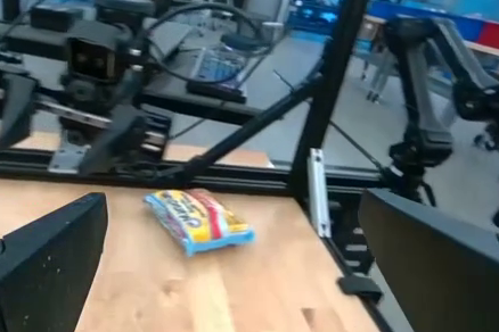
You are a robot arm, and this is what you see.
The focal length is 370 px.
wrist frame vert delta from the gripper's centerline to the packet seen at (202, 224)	Down 9 inches
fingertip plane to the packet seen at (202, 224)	13 inches
